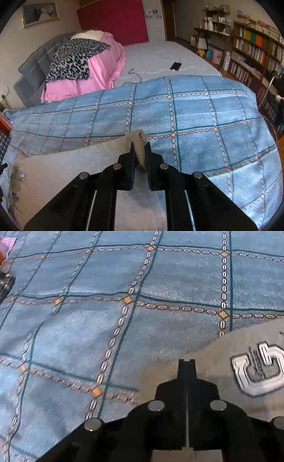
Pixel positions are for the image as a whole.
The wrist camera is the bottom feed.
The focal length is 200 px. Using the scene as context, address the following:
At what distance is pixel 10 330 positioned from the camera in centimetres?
30.0

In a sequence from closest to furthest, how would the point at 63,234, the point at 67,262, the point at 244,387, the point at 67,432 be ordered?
the point at 244,387
the point at 67,432
the point at 67,262
the point at 63,234

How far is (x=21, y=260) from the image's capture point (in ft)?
1.366

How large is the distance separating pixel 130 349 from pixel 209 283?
0.146 meters

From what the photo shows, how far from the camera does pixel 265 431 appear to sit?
6.2 cm

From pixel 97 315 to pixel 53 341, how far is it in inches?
2.93

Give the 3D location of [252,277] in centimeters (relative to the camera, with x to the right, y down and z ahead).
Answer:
(16.5, -10.2, 26.0)

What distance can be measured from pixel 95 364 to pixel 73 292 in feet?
0.449

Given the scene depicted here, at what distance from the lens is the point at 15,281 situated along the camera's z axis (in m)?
0.381

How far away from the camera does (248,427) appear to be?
0.202ft

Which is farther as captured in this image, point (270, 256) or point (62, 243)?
point (62, 243)

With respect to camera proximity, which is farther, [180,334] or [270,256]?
[270,256]

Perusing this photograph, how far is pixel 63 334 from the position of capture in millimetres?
269

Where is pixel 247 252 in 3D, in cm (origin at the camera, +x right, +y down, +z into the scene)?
(17.6, -16.0, 28.3)

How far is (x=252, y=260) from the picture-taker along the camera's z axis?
27.4cm

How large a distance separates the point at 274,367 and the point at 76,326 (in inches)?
9.46

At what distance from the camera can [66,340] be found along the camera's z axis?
0.265 m
